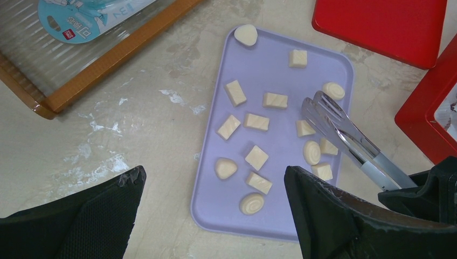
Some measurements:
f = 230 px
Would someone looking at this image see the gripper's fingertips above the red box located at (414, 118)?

No.

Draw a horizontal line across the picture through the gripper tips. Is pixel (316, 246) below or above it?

Below.

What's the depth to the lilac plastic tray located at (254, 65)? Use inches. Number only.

14.0

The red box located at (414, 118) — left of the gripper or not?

No.

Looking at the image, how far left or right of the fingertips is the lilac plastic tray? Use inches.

1.7 to the right

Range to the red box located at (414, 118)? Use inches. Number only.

14.5

